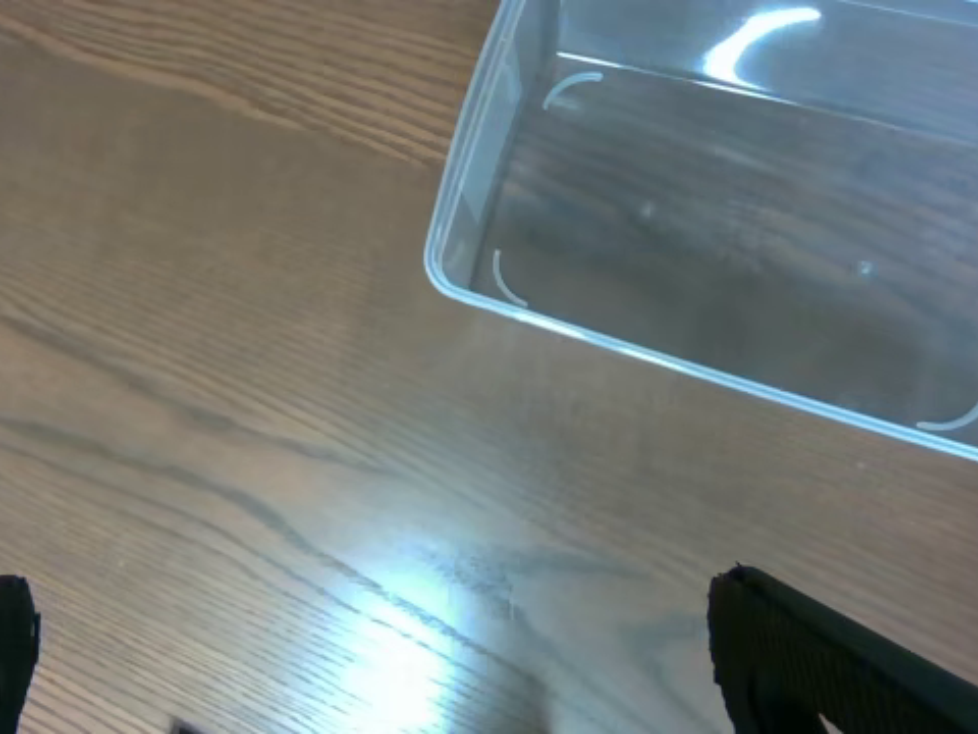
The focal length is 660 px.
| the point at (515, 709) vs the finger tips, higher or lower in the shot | Lower |
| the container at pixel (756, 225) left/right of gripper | Right |
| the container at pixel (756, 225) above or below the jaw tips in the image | Above |
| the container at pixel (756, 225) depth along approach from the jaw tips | 30cm |
